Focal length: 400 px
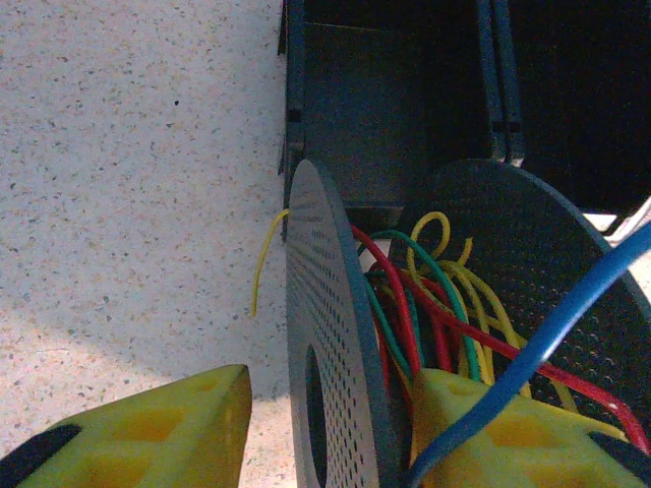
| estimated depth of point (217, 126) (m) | 0.272 |
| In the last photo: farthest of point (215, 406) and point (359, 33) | point (359, 33) |
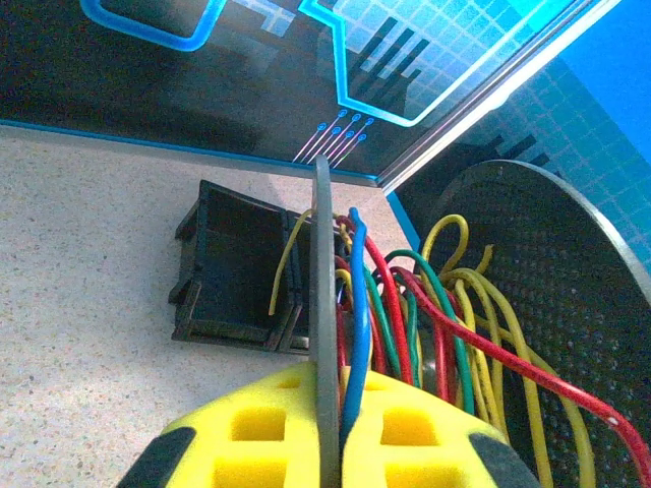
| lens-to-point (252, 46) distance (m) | 0.499 |
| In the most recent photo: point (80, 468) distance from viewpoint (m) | 0.325 |
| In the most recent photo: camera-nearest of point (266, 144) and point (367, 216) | point (266, 144) |
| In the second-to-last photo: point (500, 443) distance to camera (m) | 0.066 |
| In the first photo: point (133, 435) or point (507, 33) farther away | point (507, 33) |
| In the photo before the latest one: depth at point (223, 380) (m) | 0.081 |
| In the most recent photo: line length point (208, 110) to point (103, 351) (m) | 0.350 |
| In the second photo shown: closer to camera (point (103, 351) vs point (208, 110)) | point (103, 351) |
